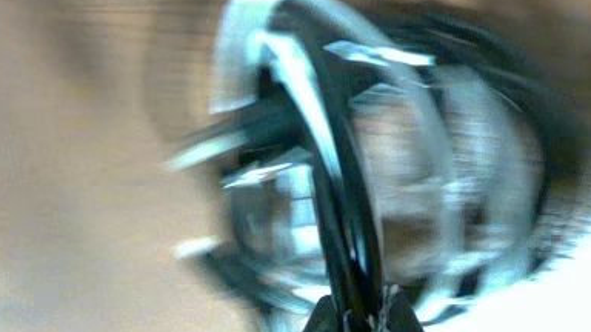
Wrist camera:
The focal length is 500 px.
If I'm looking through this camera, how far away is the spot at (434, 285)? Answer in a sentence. The spot at (434, 285) appears at a camera distance of 14.7 cm.
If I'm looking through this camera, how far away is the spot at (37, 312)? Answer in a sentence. The spot at (37, 312) appears at a camera distance of 30.7 cm.
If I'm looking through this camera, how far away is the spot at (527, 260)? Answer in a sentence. The spot at (527, 260) appears at a camera distance of 12.9 cm.
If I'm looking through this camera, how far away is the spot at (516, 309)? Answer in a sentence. The spot at (516, 309) appears at a camera distance of 13.4 cm.
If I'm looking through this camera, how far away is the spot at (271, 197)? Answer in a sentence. The spot at (271, 197) appears at a camera distance of 17.1 cm.
